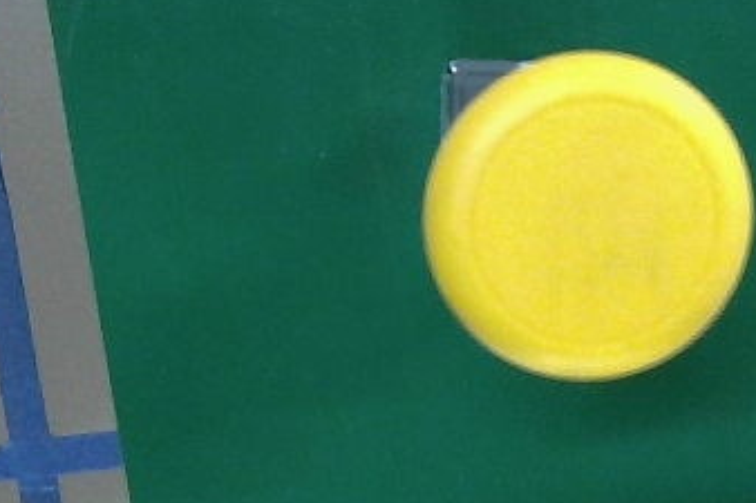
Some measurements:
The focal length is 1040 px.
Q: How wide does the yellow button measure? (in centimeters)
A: approx. 4.5 cm
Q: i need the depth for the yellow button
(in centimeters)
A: approx. 13.8 cm
